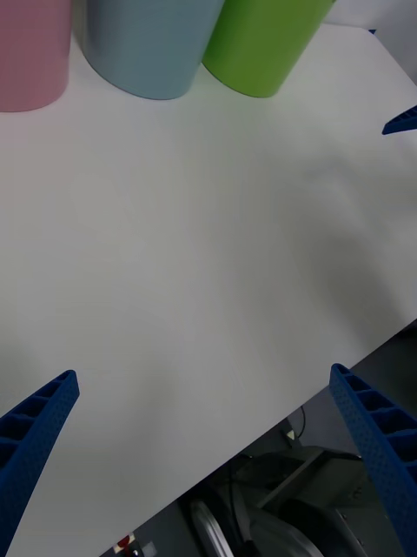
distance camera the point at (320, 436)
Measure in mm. The distance between the lens and the point at (320, 436) is 1240 millimeters.
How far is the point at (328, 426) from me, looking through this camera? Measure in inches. Along the camera's viewing axis, the point at (328, 426) is 50 inches out.
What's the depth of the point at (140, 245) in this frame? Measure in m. The point at (140, 245) sits 0.34 meters from the camera.
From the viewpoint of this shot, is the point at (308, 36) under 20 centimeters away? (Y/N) N
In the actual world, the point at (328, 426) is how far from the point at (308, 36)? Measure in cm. The vector from the point at (328, 426) to the point at (308, 36) has a length of 124 centimeters.
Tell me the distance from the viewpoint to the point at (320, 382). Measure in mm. The distance from the camera to the point at (320, 382) is 353 millimeters.
